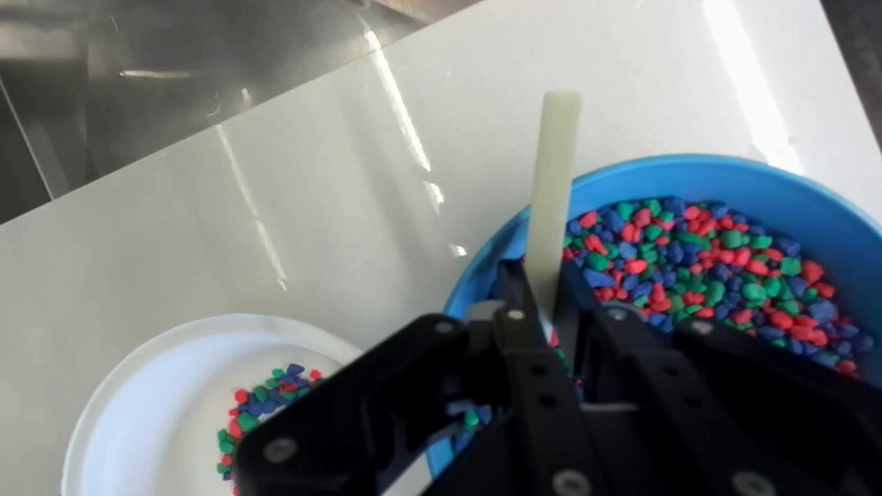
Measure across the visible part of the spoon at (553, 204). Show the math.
Physical size ~ 1.1 cm
Endpoints: (531, 201), (568, 206)
Apparent size = sqrt((568 - 531)**2 + (206 - 201)**2) = 37 px
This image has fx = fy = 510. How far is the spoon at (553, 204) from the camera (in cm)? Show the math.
Depth = focal length * physical size / apparent size = 510 * 1.1 / 37 = 15.2 cm
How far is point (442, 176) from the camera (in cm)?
23.7
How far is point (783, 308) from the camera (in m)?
0.189
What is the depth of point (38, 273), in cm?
25.5
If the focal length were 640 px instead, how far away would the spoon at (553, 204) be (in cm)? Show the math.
Depth = focal length * physical size / apparent size = 640 * 1.1 / 37 = 19.0 cm
